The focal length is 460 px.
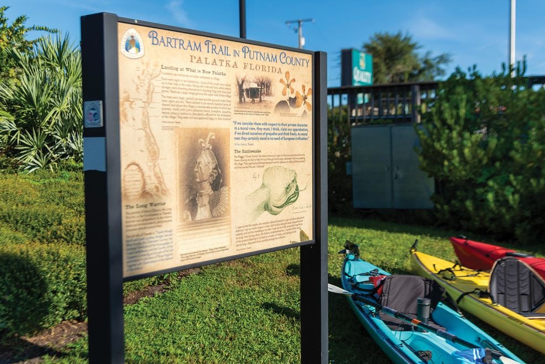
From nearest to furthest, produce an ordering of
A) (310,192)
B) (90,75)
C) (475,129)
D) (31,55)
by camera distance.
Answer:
(90,75)
(310,192)
(31,55)
(475,129)

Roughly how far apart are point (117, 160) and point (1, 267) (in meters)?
2.53

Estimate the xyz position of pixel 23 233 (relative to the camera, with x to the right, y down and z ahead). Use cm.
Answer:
(-278, 57, 521)

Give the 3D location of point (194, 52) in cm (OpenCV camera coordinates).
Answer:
(-44, -74, 264)

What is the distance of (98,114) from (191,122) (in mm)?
520

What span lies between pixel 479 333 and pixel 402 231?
6.34 metres

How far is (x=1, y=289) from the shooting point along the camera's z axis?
3928mm

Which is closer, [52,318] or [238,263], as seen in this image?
[52,318]

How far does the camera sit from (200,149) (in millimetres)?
2690

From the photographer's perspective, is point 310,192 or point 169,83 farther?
point 310,192

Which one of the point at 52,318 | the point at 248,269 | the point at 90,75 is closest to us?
the point at 90,75

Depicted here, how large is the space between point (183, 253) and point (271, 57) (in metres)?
1.38

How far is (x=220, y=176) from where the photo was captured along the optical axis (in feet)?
9.21

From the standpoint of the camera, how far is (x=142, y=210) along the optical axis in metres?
2.46

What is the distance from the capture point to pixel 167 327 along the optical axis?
4.79 metres

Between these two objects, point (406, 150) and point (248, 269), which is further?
point (406, 150)

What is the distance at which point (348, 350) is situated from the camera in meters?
4.55

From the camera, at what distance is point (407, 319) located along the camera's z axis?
4253mm

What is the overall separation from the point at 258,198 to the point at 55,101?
6.43 m

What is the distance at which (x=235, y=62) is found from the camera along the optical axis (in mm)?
2852

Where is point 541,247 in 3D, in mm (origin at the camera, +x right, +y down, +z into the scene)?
(5520, 1350, 9400)

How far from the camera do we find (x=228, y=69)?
2.81m

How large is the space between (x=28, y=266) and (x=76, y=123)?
4.50m
